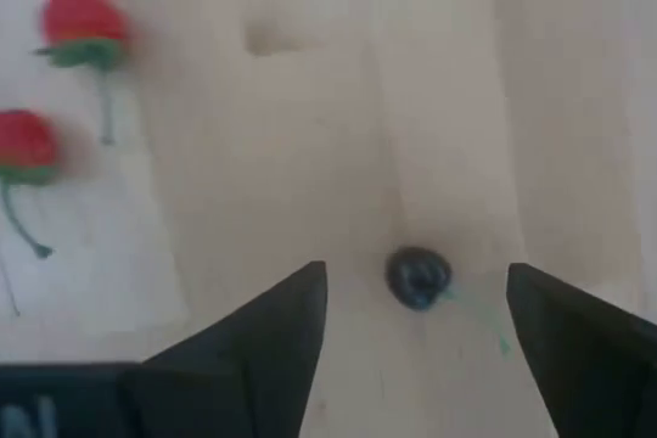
### What is the strawberry at pixel (27, 144)'s position relative to the fingertips, in the tool frame? Measure in inches.
Left by 5 inches, then up by 1 inch, then forward by 2 inches

